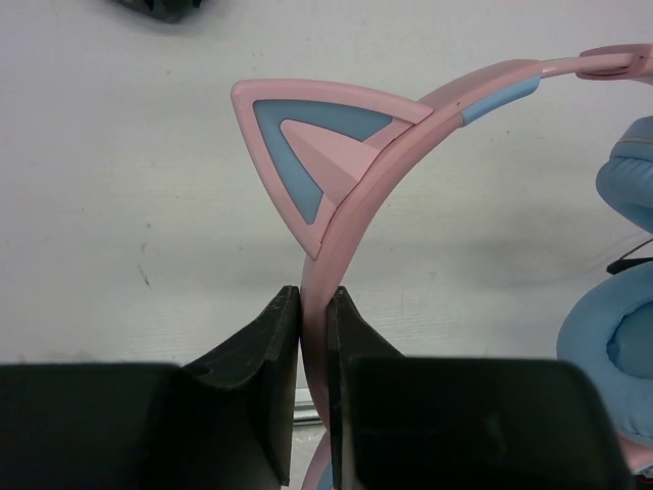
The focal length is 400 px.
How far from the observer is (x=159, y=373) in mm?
36

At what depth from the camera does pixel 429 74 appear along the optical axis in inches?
17.24

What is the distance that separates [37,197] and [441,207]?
0.404m

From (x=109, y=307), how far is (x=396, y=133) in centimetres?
36.7

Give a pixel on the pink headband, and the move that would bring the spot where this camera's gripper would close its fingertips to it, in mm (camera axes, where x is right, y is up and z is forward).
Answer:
(408, 133), offset (28, 49, -39)

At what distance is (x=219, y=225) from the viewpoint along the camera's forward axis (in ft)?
1.311

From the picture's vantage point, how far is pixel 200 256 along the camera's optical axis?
1.301ft

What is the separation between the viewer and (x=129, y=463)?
3.1 centimetres

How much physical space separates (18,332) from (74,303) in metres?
0.055

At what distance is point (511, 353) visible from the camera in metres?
0.453

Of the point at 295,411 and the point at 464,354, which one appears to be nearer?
the point at 295,411

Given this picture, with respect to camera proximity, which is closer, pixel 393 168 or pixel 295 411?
pixel 393 168

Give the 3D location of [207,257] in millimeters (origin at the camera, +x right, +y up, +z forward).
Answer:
(-122, -8, 398)

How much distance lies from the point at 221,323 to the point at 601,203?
46.0 centimetres

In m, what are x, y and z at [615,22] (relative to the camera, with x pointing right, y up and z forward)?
(0.347, 0.276, 0.479)

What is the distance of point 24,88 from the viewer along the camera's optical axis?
369 millimetres

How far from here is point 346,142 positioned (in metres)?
0.113

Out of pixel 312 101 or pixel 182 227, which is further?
pixel 182 227
